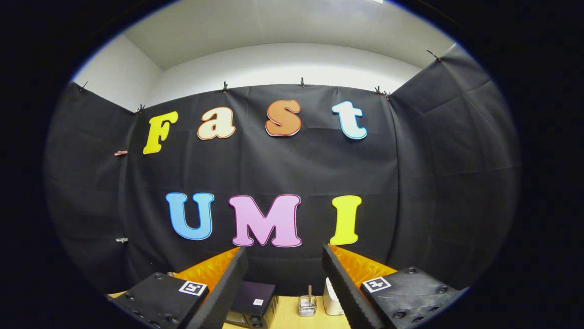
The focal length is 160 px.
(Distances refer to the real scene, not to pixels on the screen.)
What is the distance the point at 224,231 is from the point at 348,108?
3.458 feet

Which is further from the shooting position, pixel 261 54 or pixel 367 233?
pixel 261 54

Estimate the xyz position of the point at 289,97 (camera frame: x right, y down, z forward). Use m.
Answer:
(-0.010, -0.455, 0.880)

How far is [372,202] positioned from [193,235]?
102.5 cm

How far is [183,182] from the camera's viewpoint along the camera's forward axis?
0.76m

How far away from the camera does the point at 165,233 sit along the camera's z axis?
68.9cm

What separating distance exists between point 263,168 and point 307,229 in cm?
41.0

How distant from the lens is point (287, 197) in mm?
771

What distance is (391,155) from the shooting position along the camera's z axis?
0.84 m

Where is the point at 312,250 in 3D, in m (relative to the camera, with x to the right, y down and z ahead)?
(0.110, 0.500, 0.720)

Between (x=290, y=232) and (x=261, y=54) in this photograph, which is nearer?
(x=290, y=232)

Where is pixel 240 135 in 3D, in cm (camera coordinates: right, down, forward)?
(-27.0, -17.9, 82.2)

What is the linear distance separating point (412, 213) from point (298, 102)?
1031 mm

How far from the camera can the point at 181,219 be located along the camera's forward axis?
718mm

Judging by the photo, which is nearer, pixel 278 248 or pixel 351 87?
pixel 278 248

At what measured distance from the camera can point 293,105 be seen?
0.87 m

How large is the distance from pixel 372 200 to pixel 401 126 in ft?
1.93

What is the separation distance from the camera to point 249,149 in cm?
80.9

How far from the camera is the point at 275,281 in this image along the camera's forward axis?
670 mm

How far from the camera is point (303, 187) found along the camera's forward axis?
0.79 m

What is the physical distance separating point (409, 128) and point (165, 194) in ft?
5.21
